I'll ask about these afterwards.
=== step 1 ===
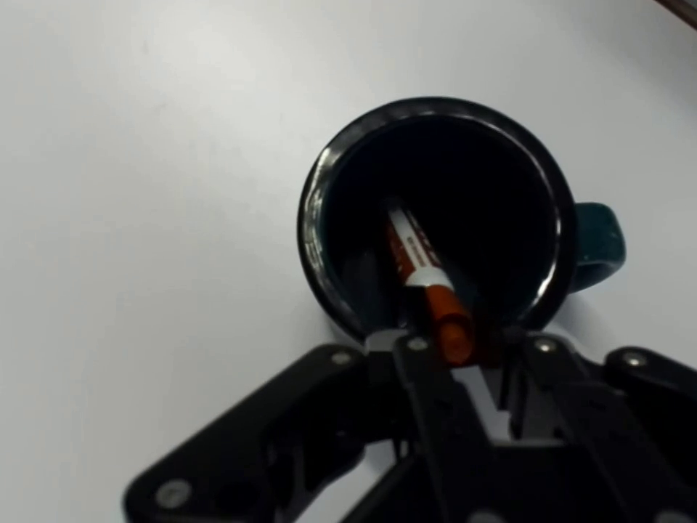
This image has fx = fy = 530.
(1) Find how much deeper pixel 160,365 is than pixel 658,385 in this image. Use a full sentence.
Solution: Compared with pixel 658,385, pixel 160,365 is farther from the lens by 15.9cm.
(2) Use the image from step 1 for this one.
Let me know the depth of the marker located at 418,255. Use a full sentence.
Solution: The marker located at 418,255 lies at roughly 19.6cm from the camera.
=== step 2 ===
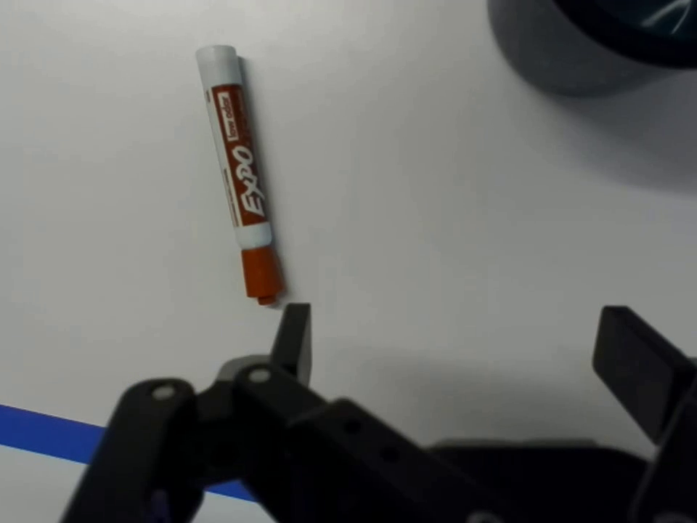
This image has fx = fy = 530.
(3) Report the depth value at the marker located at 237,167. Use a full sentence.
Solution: From where the picture was taken, the marker located at 237,167 is about 24.3cm away.
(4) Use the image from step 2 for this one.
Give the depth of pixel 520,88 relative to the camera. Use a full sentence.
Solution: The camera sees pixel 520,88 at a depth of 24.2cm.
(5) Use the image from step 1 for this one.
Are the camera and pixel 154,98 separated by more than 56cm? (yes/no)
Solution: No.
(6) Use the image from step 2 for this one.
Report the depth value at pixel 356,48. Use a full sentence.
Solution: Seen from the camera, pixel 356,48 lies at a depth of 24.7cm.
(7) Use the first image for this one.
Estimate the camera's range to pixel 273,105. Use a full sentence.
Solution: Pixel 273,105 has a depth from the camera of 31.1cm.
